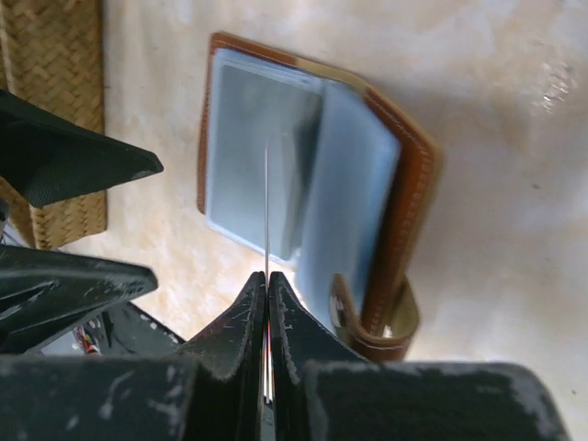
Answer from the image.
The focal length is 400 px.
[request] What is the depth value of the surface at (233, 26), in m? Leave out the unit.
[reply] 0.190
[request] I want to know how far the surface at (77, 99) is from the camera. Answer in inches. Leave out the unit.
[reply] 10.8
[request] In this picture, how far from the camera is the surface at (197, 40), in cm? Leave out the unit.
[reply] 21.0
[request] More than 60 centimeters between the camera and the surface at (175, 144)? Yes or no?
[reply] no
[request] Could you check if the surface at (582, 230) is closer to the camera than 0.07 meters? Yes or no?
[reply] no
